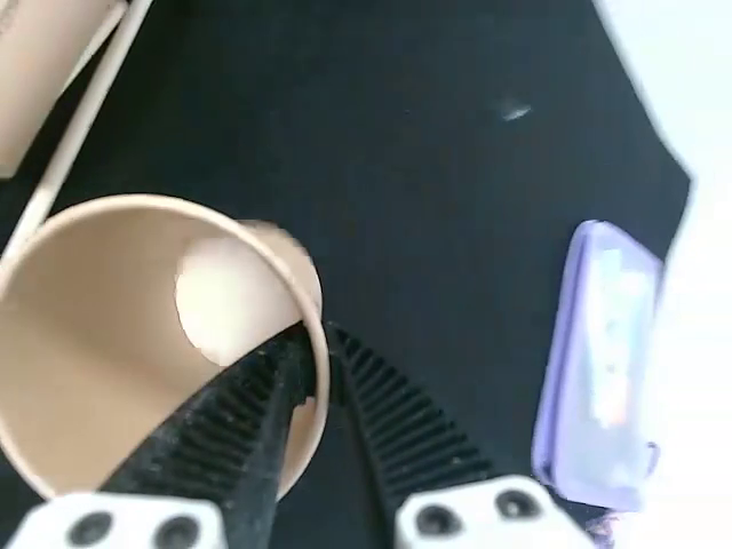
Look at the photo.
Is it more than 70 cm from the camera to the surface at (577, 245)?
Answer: no
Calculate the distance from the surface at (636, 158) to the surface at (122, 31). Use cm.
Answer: 41.2 cm
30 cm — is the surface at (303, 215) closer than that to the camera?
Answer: yes
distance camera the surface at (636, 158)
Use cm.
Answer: 44.8 cm
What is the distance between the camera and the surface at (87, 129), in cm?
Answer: 18.7 cm
